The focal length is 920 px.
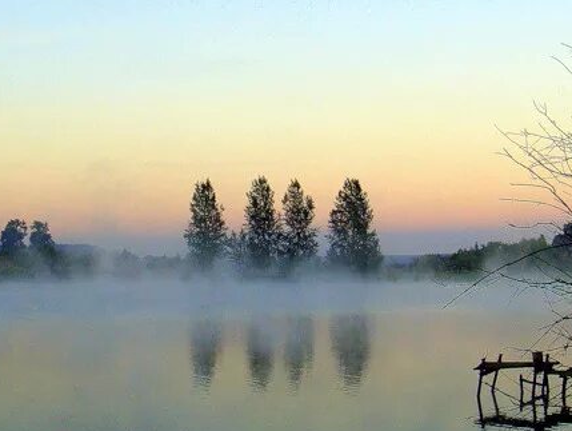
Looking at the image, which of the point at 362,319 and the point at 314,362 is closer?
the point at 314,362

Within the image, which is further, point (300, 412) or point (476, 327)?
point (476, 327)

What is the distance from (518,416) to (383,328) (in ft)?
128

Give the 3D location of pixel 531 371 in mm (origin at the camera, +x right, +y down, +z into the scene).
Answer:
(10476, 6664, 40343)

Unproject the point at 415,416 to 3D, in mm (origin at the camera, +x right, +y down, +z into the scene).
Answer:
(4157, 6494, 30315)

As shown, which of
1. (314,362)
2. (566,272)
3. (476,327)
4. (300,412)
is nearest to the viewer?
(566,272)

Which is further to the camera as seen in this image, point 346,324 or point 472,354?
point 346,324

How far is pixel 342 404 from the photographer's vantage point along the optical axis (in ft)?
109

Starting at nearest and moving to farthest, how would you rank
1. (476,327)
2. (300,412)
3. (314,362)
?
1. (300,412)
2. (314,362)
3. (476,327)

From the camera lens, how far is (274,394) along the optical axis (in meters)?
35.7

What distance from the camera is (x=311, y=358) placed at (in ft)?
160

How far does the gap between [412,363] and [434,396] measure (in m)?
11.5

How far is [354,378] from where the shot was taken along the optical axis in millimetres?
40470

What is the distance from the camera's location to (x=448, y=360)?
47.4 m

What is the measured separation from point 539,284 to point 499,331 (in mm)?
61696

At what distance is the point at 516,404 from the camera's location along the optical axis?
3255 cm

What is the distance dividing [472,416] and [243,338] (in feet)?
105

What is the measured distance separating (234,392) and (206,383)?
3.07m

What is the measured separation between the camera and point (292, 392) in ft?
119

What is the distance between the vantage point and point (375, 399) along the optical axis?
34.5 metres

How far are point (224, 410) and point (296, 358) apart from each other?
55.7 feet

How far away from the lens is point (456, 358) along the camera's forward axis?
4853 centimetres

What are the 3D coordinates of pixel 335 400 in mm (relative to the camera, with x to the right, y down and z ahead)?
(1777, 6742, 34016)
